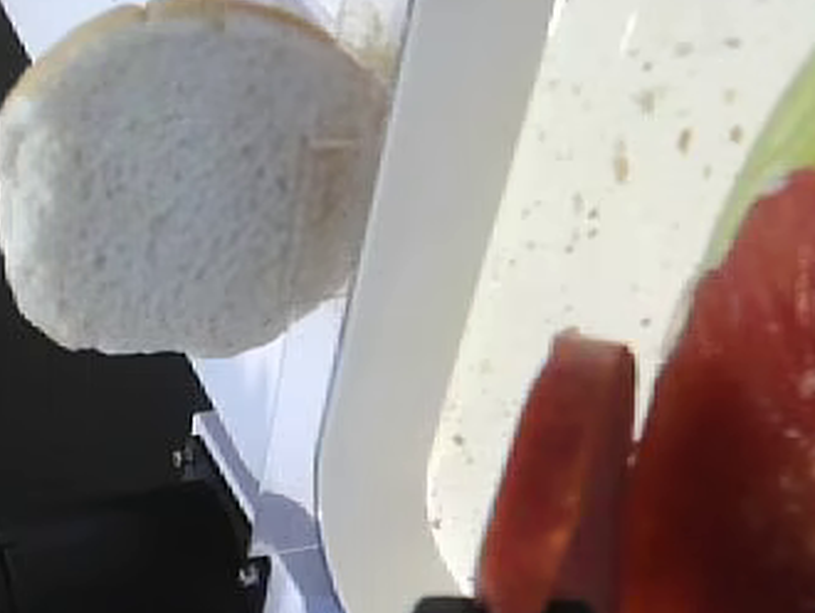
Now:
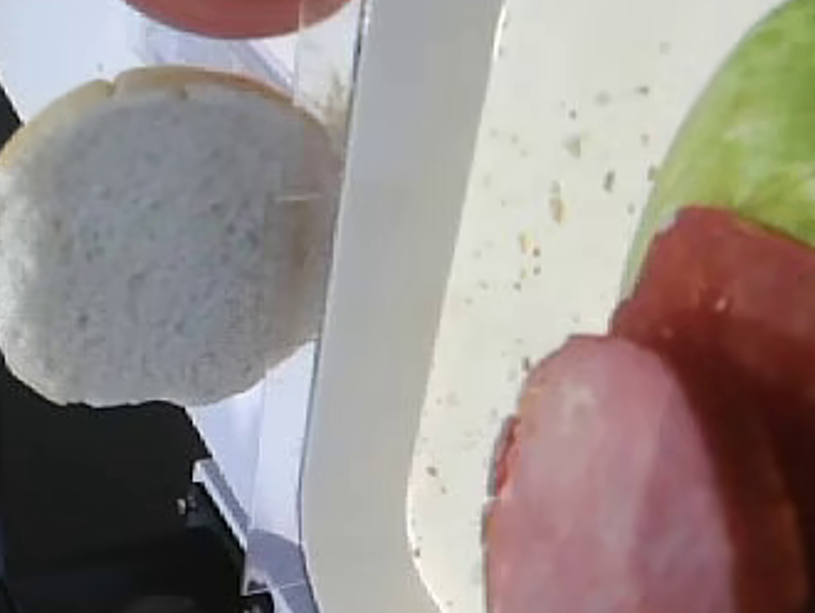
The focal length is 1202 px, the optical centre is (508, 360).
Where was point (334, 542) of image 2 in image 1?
[351, 505]
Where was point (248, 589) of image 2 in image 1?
[252, 551]
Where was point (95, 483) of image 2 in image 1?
[85, 429]
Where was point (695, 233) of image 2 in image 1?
[808, 199]
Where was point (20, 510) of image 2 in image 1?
[6, 453]
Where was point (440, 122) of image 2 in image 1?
[496, 69]
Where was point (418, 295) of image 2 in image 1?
[458, 253]
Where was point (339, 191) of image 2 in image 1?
[383, 138]
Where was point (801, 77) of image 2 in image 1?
out of view
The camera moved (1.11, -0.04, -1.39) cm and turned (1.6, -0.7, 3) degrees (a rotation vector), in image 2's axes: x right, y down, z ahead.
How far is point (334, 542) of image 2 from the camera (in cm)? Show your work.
Same point in image 1: (351, 505)
Lens distortion: small
Without the rotation = (351, 505) rotated by (-1.6, 0.7, -3) degrees = (374, 547)
Disparity in x = 374 - 334 = 40 px
Pixels from centre = 374 - 508 = -134 px
Depth = (focal length * move right - pixels from centre * move ahead) / disparity = (1202 * 1.11 - (-134) * (-1.39)) / 40 = (1334.22 - 186.26) / 40 = 1147.96 / 40 = 28.7 cm
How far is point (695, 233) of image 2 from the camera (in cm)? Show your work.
Same point in image 1: (808, 199)
Lens distortion: small
Without the rotation = (808, 199) rotated by (-1.6, 0.7, -3) degrees = (815, 217)
Disparity in x = 815 - 695 = 120 px
Pixels from centre = 815 - 508 = 307 px
Depth = (focal length * move right - pixels from centre * move ahead) / disparity = (1202 * 1.11 - 307 * (-1.39)) / 120 = (1334.22 - (-426.73)) / 120 = 1760.95 / 120 = 14.7 cm
